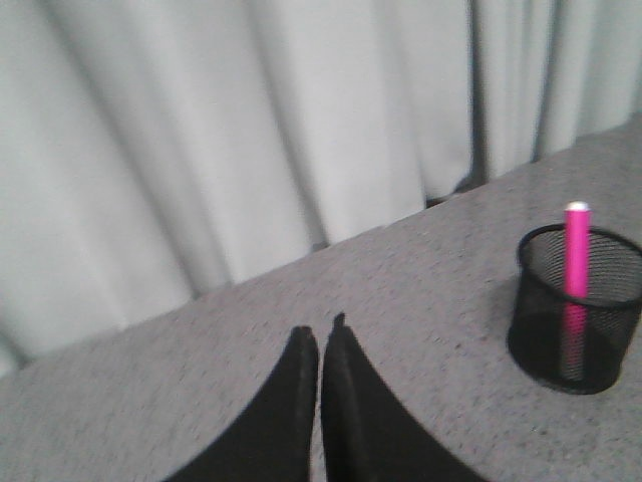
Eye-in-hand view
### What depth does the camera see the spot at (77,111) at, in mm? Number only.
339

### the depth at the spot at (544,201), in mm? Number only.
559

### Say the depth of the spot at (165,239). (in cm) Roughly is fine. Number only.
44

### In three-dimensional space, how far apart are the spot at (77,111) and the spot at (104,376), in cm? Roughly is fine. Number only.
22

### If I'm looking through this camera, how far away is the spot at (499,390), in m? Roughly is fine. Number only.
0.37

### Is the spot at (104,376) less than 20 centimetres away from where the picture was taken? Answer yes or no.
No.

